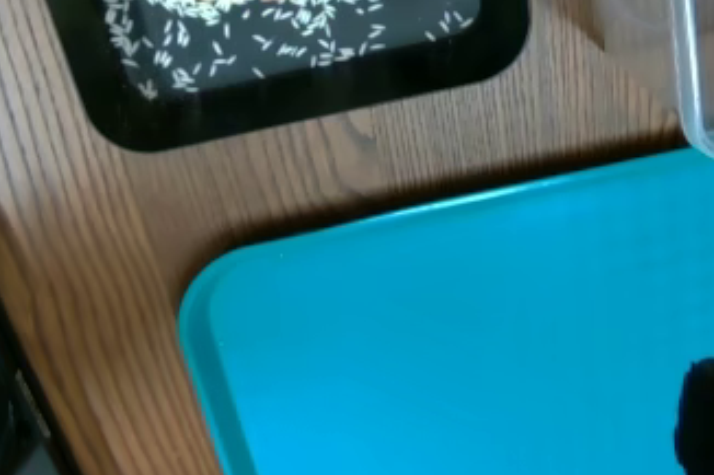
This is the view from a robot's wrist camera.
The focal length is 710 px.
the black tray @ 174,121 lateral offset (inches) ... 3.0 to the left
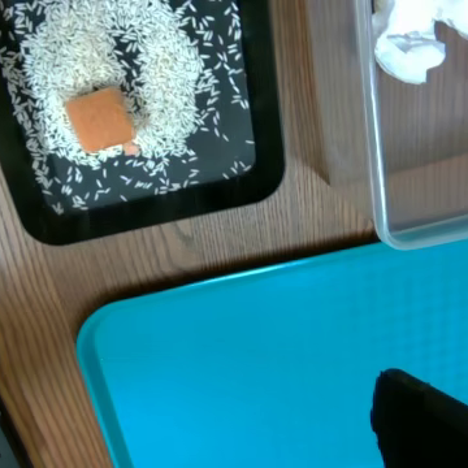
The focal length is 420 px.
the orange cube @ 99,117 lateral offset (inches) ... 2.0 to the left
